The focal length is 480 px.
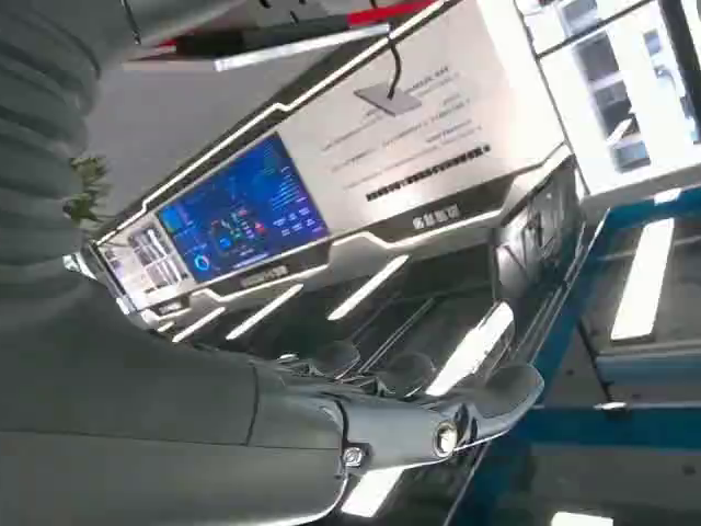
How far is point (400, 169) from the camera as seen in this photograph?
4.672m

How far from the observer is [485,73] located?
3997 millimetres

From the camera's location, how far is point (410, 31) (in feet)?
13.864

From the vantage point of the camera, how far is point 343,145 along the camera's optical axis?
4.907m

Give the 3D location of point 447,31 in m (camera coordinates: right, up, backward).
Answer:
(0.845, 2.014, -4.050)

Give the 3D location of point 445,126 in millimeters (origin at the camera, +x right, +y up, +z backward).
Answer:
(877, 1256, -4307)

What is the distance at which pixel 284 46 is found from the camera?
851 mm

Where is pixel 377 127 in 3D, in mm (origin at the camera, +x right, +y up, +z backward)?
(272, 1328, -4658)

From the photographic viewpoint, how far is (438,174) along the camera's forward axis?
4485 millimetres

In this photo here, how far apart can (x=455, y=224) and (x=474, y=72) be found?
1374 millimetres

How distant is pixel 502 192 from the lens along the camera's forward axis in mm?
4213

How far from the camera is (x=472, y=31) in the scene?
3.950 metres

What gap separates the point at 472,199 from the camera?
4.384m
